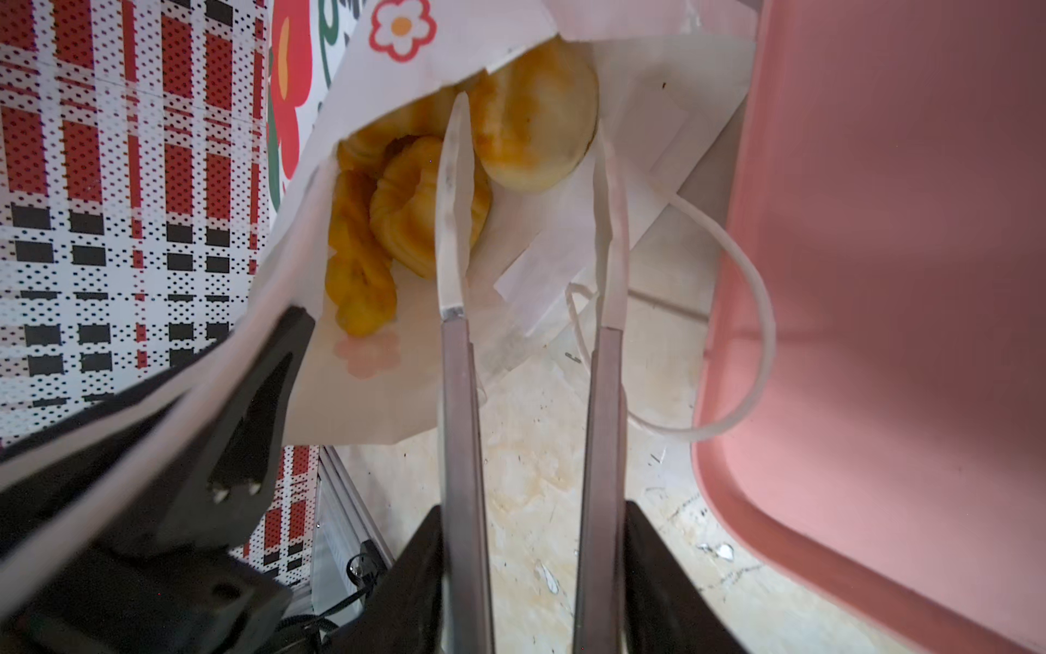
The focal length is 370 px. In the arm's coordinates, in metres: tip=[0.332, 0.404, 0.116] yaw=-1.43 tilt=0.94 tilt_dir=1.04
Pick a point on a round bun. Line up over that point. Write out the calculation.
Round bun: pixel (535, 103)
Where the gripper would land: (692, 450)
Error right in the picture ~ -0.052 m
Error up in the picture ~ 0.156 m
Picture right, in the arm's axes = (cos(yaw), sin(yaw)) = (cos(-1.43), sin(-1.43)) = (0.140, -0.990)
Picture up, in the arm's axes = (-sin(yaw), cos(yaw)) = (0.990, 0.140)
Move = error right * picture right + error up * picture up = -0.052 * (0.140, -0.990) + 0.156 * (0.990, 0.140) = (0.147, 0.073) m
Goal = tip + move = (0.332, 0.404) + (0.147, 0.073) = (0.479, 0.477) m
Length of the move = sqrt(0.147**2 + 0.073**2) = 0.164 m
Lined up before the move (within 0.02 m)? 0.164 >= 0.02, so no
